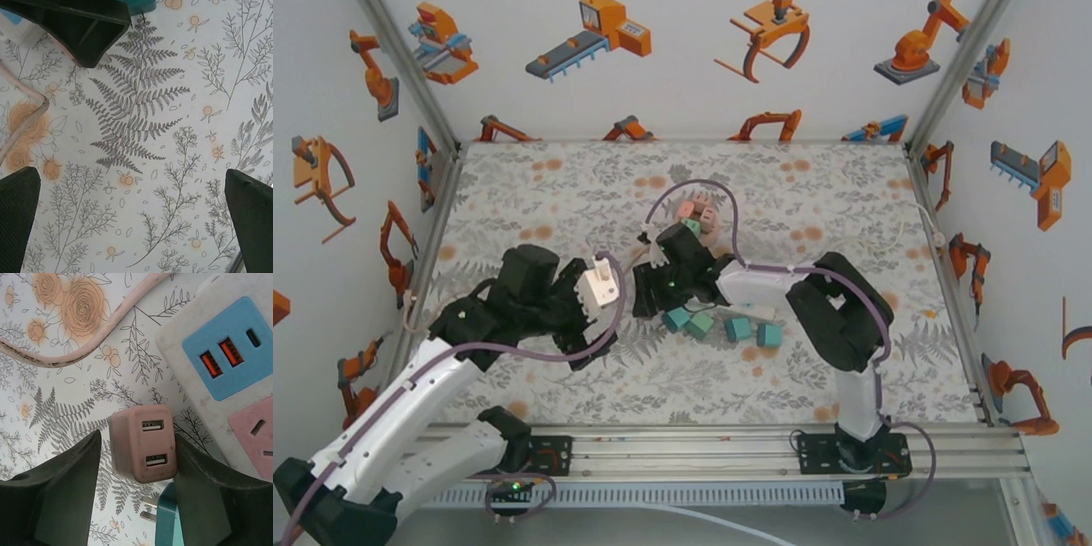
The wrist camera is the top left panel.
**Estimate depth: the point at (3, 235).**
Around 10.8 centimetres

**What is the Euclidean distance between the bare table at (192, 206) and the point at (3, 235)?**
Around 23.1 centimetres

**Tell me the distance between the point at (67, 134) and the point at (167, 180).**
Around 11.5 centimetres

